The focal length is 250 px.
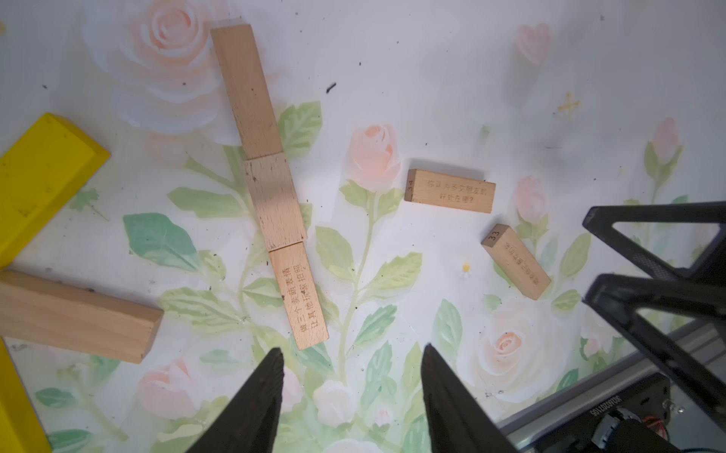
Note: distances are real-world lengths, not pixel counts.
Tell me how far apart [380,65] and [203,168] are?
148mm

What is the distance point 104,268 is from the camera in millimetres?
168

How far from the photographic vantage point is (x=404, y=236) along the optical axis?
0.712ft

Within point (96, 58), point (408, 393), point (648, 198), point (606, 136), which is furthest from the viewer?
point (648, 198)

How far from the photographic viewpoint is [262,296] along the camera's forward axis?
19.4 centimetres

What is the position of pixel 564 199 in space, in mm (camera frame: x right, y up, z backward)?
(210, 18, -254)

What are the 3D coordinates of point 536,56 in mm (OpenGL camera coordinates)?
(163, 137, -228)

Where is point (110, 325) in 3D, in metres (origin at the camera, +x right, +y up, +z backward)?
(-0.153, -0.063, -0.160)

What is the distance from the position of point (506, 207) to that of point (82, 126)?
323 millimetres

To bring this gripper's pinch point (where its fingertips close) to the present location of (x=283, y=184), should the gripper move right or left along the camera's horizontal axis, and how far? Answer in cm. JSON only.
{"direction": "left", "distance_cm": 4.9}

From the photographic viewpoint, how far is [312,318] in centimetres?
19.0

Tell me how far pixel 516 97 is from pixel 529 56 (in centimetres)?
3.5

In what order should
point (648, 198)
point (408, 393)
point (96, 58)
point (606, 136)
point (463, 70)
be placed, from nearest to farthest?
1. point (96, 58)
2. point (463, 70)
3. point (408, 393)
4. point (606, 136)
5. point (648, 198)

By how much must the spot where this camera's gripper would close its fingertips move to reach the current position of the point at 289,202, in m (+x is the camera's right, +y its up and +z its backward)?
(-0.046, 0.061, -0.081)

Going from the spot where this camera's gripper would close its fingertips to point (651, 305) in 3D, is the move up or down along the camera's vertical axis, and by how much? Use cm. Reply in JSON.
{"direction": "up", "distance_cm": 1.9}

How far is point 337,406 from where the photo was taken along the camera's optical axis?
0.220m

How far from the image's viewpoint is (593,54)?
0.243 metres

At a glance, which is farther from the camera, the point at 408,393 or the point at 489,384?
the point at 489,384

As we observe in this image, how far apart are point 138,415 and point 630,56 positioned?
1.716ft

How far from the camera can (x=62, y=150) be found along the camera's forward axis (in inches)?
5.68

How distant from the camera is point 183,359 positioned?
186 mm

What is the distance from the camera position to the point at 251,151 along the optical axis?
167 mm

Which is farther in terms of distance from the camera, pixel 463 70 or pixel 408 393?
pixel 408 393

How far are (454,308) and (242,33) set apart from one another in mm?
261

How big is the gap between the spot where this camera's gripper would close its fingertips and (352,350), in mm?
134

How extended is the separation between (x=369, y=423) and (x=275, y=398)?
191 millimetres

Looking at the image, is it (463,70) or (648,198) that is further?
(648,198)
